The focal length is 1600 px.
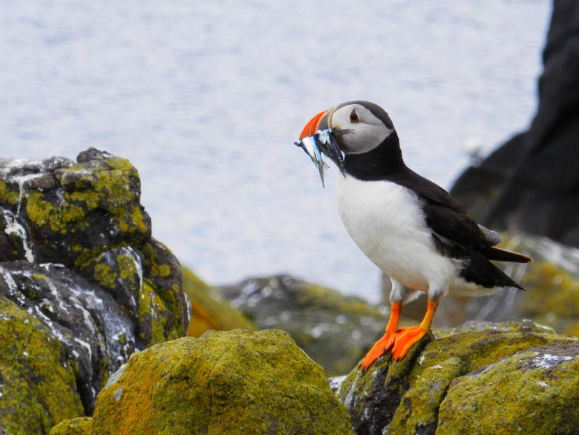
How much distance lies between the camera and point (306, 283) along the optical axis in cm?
2581

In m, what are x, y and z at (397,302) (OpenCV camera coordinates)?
(0.72, 0.57, 10.69)

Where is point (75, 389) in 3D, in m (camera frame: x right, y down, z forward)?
(-1.18, 0.94, 8.82)

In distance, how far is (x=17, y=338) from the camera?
27.3 ft

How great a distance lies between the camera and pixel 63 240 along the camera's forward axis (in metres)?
9.82

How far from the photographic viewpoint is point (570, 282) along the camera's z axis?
1870 cm

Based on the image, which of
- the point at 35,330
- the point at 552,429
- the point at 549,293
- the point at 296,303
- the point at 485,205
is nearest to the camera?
the point at 552,429

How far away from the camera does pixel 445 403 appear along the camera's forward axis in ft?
25.2

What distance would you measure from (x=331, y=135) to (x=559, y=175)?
22.6m

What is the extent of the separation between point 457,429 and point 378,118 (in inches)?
122

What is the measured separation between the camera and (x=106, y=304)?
9.71 meters

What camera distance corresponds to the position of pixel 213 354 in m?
7.36

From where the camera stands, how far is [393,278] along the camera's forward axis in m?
10.5

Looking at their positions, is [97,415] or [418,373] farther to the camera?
[418,373]

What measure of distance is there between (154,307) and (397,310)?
1.61 meters

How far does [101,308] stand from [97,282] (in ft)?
0.90

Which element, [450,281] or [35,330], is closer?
[35,330]

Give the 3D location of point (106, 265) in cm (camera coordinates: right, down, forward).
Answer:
(-113, 29, 986)

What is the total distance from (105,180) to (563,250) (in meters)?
13.2

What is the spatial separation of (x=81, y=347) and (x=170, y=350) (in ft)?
5.77

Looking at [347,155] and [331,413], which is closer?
[331,413]

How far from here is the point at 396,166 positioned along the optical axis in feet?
33.2

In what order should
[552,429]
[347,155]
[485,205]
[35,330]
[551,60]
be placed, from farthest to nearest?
1. [485,205]
2. [551,60]
3. [347,155]
4. [35,330]
5. [552,429]
